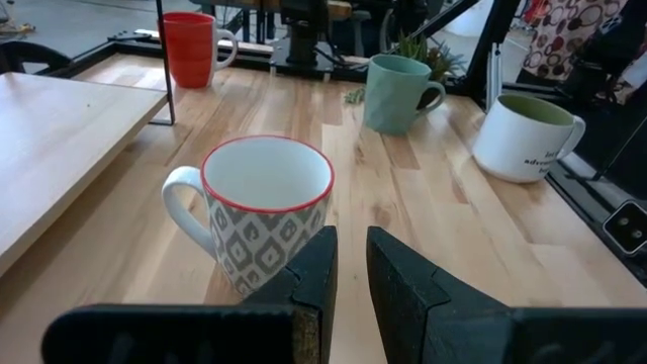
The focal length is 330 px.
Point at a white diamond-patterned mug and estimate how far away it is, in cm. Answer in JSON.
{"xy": [264, 178], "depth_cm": 24.4}
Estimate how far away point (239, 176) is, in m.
0.234
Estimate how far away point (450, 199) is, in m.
0.387
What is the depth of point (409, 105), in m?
0.472
